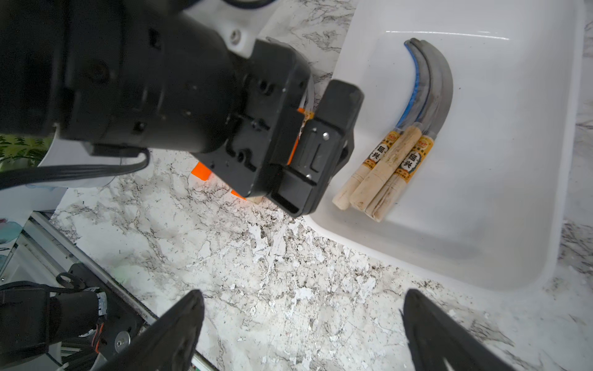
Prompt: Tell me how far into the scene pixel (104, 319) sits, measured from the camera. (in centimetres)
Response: 34.9

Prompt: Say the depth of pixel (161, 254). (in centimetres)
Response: 36.8

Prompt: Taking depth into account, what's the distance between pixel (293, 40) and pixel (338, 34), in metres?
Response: 0.087

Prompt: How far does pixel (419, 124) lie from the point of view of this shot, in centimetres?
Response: 28.9

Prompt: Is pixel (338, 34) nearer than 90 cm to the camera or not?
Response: Yes.

